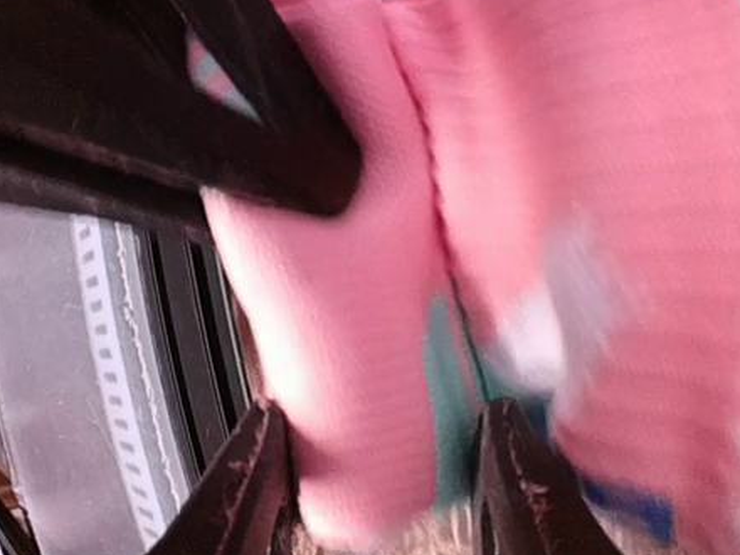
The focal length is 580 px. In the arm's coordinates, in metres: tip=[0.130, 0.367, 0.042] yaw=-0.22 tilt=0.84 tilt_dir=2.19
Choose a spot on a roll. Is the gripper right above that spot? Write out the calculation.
Roll: pixel (337, 328)
Where the gripper would land: (386, 434)
Error right in the image ≈ -0.005 m
Error up in the image ≈ 0.016 m
Image right, in the arm's axes = (cos(yaw), sin(yaw)) = (cos(-0.22), sin(-0.22)) = (0.976, -0.218)
Image up, in the arm's axes = (-sin(yaw), cos(yaw)) = (0.218, 0.976)
Move = error right × image right + error up × image up = -0.005 × (0.976, -0.218) + 0.016 × (0.218, 0.976) = (-0.001, 0.017) m
Target = tip + move = (0.130, 0.367) + (-0.001, 0.017) = (0.129, 0.384) m
Distance to move = √((-0.001)² + 0.017²) = 0.017 m
Lined up (within 0.02 m)? 0.017 < 0.02, so yes
